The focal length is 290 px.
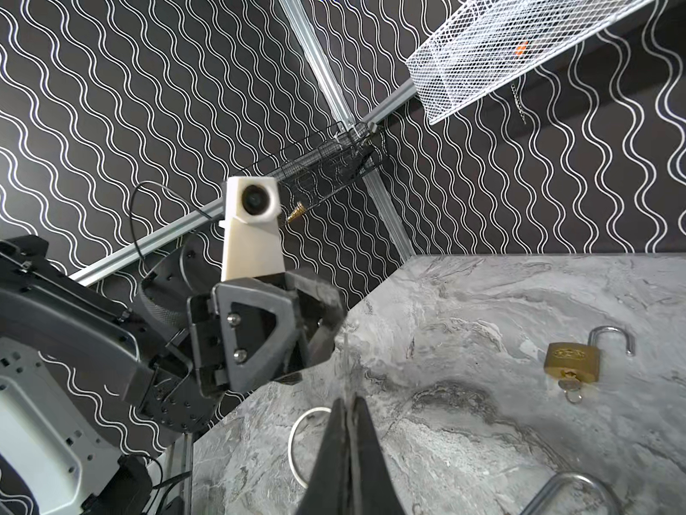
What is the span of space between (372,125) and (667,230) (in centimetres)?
58.2

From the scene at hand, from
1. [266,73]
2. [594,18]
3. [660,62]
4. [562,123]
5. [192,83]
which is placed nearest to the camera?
[594,18]

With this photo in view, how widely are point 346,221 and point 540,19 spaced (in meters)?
0.61

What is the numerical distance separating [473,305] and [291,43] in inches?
31.00

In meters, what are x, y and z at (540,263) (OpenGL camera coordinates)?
(0.369, -0.010, -0.529)

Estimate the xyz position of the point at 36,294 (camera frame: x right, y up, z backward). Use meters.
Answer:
(-0.275, -0.031, -0.264)

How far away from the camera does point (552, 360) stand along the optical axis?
337 millimetres

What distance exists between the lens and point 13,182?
0.54 m

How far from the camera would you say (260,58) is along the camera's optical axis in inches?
29.30

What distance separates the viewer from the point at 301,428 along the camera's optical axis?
1.609 ft

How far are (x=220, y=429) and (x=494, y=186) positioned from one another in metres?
0.76

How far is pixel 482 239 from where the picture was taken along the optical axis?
2.278ft

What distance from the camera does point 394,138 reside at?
30.44 inches

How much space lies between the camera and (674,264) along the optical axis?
0.38 m

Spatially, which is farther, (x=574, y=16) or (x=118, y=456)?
(x=118, y=456)

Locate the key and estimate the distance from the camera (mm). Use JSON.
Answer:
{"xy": [347, 365], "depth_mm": 579}

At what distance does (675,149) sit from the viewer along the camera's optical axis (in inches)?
14.61

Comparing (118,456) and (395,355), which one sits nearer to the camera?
(118,456)
